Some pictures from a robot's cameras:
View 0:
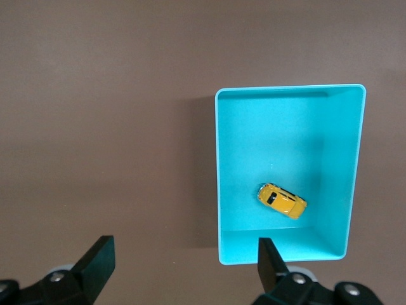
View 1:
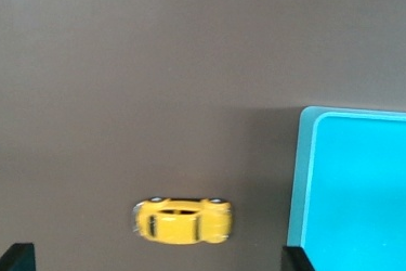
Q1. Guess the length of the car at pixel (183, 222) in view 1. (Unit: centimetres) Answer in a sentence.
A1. That's around 11.1 cm.

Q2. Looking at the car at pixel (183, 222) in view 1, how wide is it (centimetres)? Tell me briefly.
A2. Maybe 4.8 cm.

